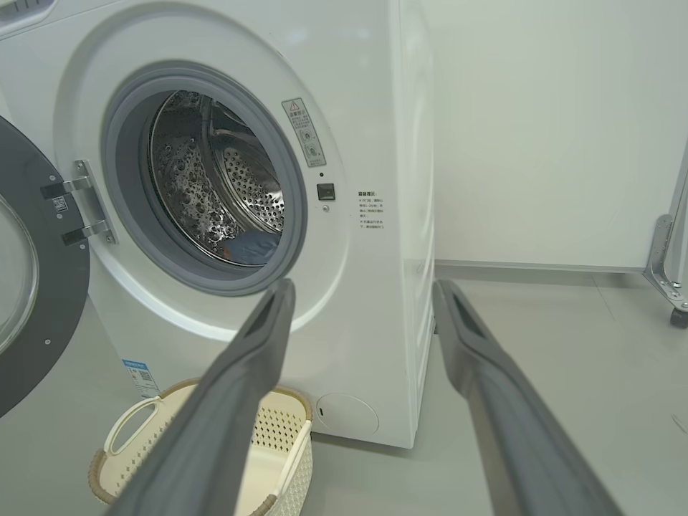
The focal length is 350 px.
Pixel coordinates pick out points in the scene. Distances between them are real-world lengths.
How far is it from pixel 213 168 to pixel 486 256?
763 mm

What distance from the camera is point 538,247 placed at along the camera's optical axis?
980mm

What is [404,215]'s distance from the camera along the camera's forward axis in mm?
410

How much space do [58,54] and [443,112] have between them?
2.570 ft

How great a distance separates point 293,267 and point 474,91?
0.702m

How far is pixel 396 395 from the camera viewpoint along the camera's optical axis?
50.7 cm

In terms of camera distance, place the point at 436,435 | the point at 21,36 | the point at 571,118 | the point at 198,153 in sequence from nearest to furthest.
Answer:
the point at 21,36 → the point at 436,435 → the point at 198,153 → the point at 571,118

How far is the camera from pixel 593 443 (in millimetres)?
545

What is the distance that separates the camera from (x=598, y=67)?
2.641ft

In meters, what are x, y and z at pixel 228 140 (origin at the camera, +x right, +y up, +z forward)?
(-0.241, 0.243, 0.756)

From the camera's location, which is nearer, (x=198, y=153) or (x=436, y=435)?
(x=436, y=435)

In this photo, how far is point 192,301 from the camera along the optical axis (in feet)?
1.851

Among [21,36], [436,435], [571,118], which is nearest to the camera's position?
[21,36]

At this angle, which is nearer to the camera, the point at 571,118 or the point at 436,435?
the point at 436,435

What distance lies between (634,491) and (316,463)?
0.484 m

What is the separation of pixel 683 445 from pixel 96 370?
1.246 m

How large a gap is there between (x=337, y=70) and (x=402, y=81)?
0.217ft

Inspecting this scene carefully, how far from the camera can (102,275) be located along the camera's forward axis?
0.578 metres

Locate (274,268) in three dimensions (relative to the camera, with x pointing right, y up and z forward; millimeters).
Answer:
(-98, -15, 490)

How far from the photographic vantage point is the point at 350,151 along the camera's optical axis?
1.266ft

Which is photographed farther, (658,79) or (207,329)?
(658,79)

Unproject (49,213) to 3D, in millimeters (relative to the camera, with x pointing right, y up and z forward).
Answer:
(-394, 59, 473)

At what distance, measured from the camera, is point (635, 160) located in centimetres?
84.8
